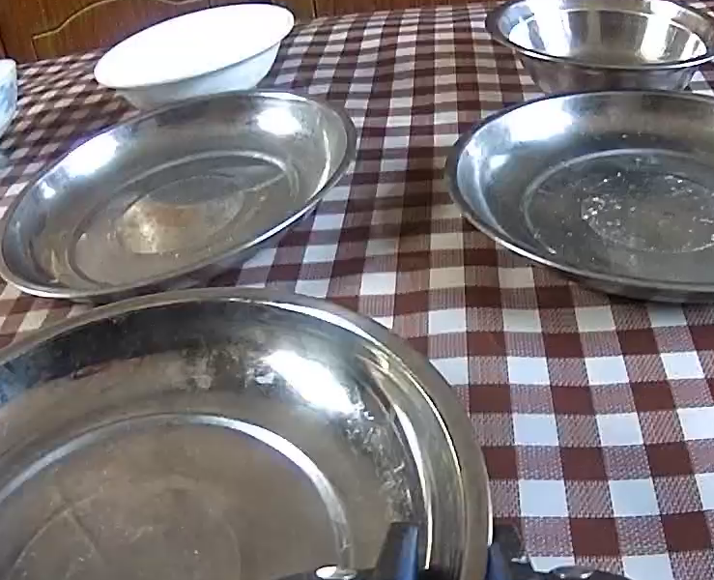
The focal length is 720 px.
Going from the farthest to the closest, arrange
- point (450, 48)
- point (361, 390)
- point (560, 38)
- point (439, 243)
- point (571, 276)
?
1. point (450, 48)
2. point (560, 38)
3. point (439, 243)
4. point (571, 276)
5. point (361, 390)

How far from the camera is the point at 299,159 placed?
0.43 m

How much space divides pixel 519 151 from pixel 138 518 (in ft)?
0.97

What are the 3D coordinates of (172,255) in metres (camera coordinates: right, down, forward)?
(-0.099, -0.020, 0.380)

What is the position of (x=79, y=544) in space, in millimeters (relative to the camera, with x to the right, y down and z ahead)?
(-83, 71, 190)

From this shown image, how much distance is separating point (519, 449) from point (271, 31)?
0.40 meters

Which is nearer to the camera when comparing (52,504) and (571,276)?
(52,504)

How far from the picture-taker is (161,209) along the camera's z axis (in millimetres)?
423

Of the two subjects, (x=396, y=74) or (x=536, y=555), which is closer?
(x=536, y=555)

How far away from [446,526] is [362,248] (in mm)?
223

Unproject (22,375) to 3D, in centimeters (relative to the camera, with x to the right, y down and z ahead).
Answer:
(-11.4, 2.6, 22.5)

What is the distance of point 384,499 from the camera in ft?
0.58

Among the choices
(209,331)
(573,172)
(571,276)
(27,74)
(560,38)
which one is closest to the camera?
(209,331)

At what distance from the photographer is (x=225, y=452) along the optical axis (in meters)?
0.21

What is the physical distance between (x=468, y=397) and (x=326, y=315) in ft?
0.27

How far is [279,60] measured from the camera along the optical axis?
1.948ft

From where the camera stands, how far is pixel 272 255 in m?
0.36

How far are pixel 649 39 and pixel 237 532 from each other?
18.57 inches

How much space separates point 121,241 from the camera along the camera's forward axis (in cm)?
40.5

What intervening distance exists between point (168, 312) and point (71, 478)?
0.06 meters

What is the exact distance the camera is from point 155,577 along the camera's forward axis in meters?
0.18

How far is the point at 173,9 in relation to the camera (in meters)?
0.85

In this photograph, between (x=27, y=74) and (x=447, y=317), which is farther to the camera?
(x=27, y=74)
